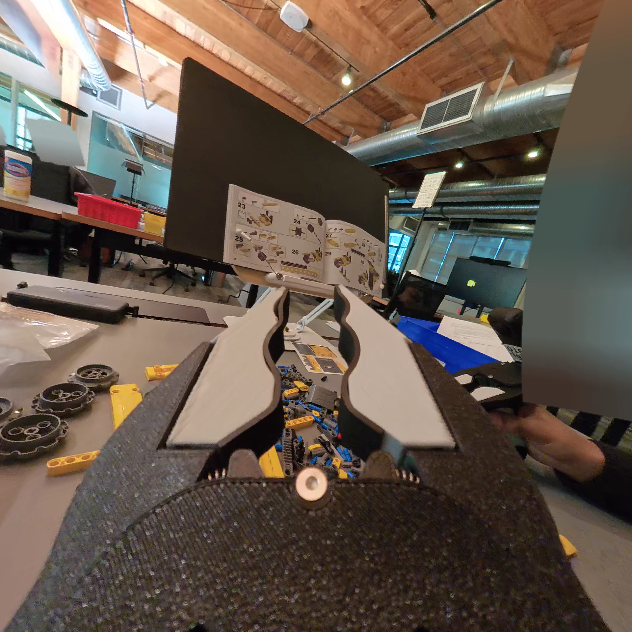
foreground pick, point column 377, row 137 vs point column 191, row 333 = point column 191, row 333
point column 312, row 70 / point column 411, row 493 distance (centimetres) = 515.8
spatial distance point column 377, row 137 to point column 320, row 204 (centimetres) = 423.6
